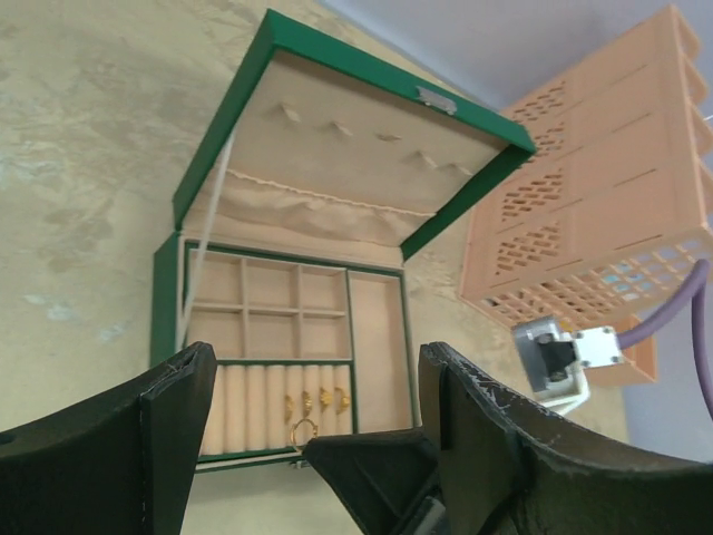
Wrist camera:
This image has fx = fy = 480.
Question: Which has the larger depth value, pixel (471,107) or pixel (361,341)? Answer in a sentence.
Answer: Pixel (361,341) is the more distant one.

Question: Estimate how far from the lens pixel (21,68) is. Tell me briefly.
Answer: Somewhere near 371mm.

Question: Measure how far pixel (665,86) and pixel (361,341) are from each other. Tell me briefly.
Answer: 418mm

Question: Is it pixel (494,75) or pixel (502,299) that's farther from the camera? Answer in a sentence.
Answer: I think pixel (494,75).

